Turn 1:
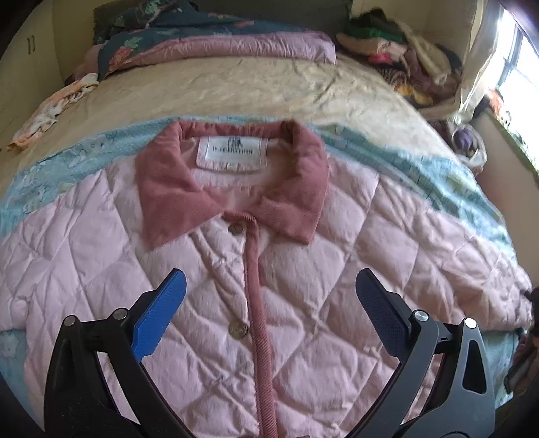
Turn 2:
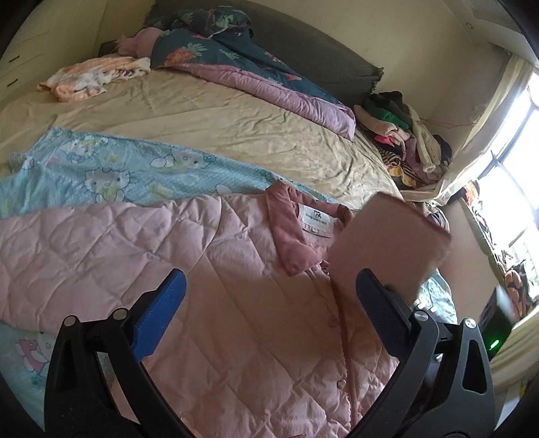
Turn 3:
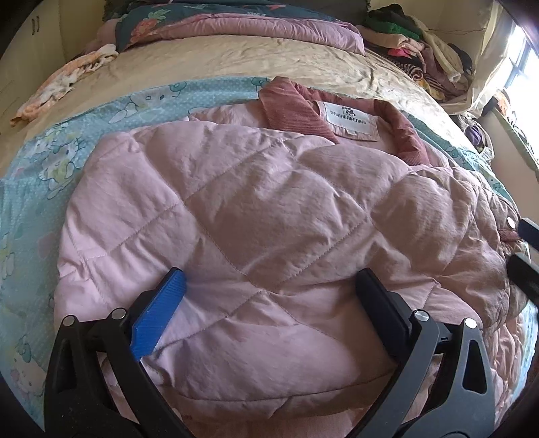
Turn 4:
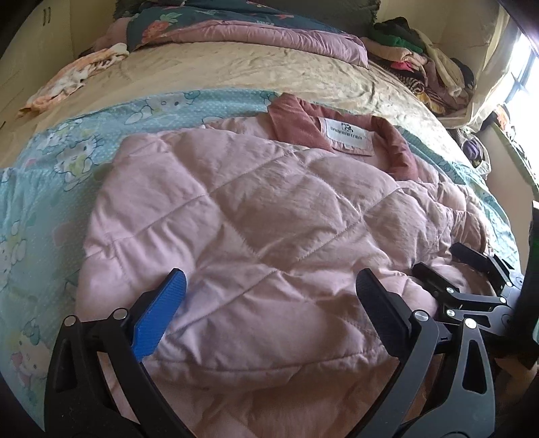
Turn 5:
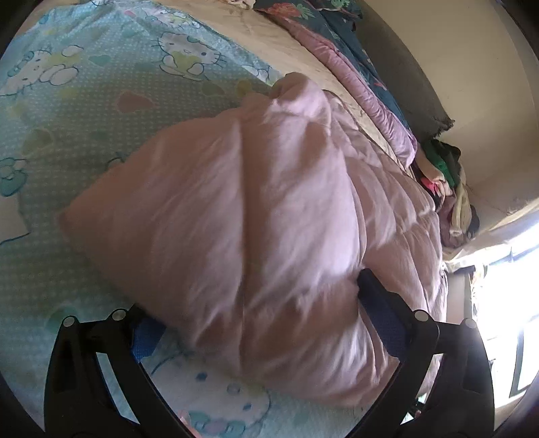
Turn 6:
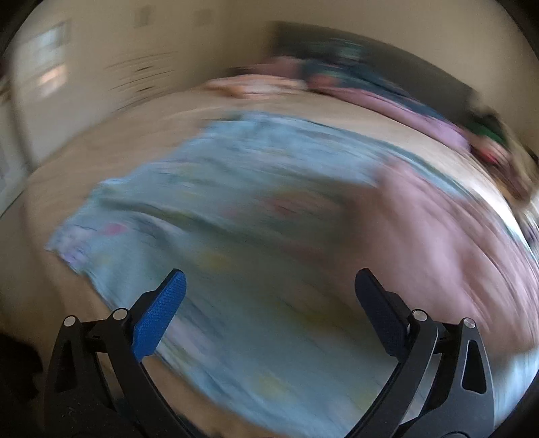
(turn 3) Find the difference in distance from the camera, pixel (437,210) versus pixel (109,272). Approximately 31 millimetres.
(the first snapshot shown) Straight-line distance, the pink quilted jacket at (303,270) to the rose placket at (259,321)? About 59 millimetres.
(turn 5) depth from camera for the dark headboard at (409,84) Somewhere near 1164 millimetres.
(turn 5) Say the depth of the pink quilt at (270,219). I'd say 74 millimetres.
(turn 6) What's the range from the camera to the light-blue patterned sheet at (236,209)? Close to 274 millimetres.
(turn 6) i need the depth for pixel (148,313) Somewhere near 66 millimetres.
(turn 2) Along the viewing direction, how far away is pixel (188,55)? Roughly 728 millimetres from the viewpoint.
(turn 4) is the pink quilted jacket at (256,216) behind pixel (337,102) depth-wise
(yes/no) No.
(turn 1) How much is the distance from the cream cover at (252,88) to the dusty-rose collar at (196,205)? 424 millimetres or so.
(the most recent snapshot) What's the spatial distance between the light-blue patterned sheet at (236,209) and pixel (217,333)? My estimate is 161 millimetres.
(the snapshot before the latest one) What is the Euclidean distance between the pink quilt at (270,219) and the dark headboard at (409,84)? The distance is about 1919 millimetres.
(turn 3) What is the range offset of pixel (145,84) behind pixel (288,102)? My estimate is 104 millimetres.
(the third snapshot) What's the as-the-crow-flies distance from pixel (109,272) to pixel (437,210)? Straight line: 189 millimetres.
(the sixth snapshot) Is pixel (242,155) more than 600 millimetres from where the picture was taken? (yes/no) No.
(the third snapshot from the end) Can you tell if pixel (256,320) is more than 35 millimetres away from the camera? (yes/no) Yes.
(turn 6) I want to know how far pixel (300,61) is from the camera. The depth is 1123 millimetres.
